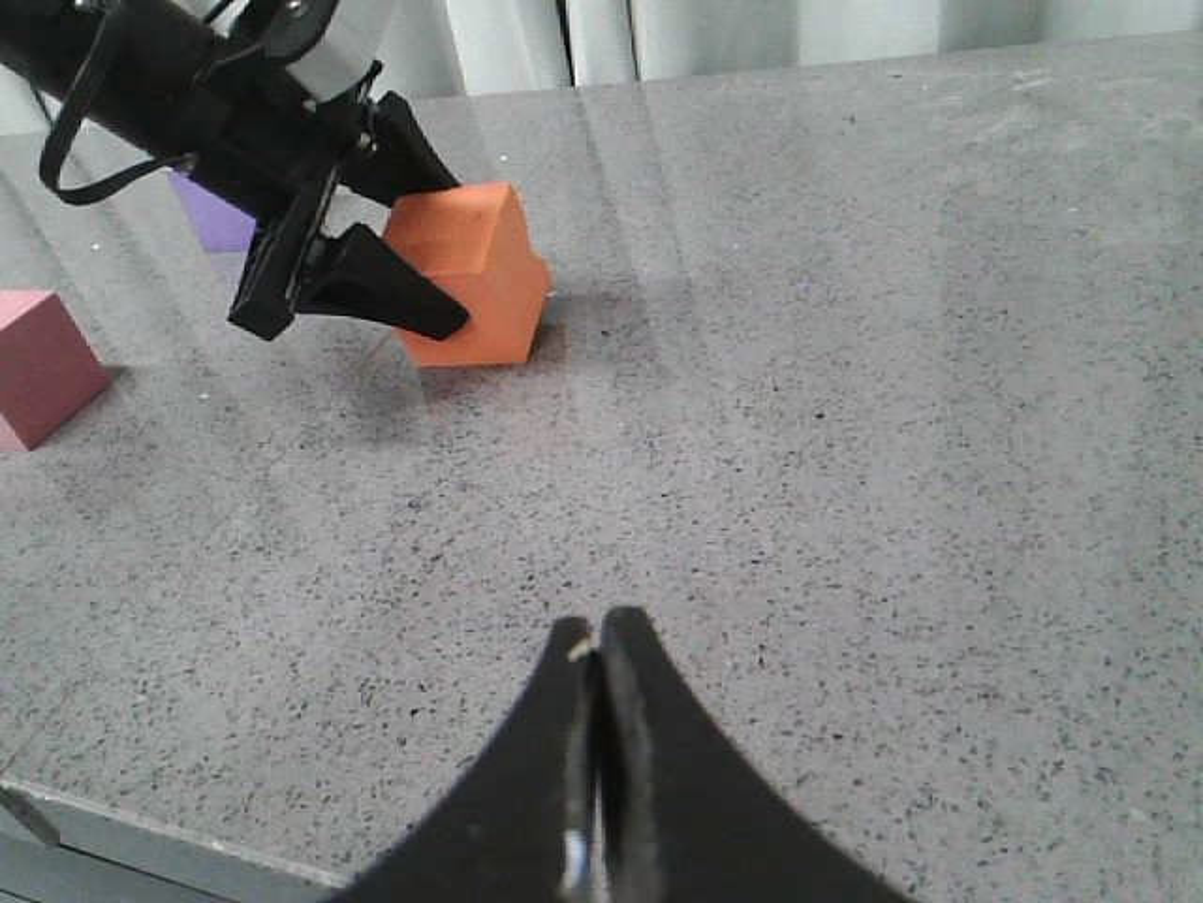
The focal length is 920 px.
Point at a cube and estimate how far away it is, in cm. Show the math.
Pixel: (485, 266)
Edge pixels: (456, 188), (483, 366)
Apparent size = sqrt((483 - 456)**2 + (366 - 188)**2) = 180 px
Real size ~ 8.4 cm
Depth = focal length * real size / apparent size = 920 * 8.4 / 180 = 42.9 cm
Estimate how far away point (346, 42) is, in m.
0.337
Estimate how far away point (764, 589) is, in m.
0.296
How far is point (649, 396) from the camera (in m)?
0.397
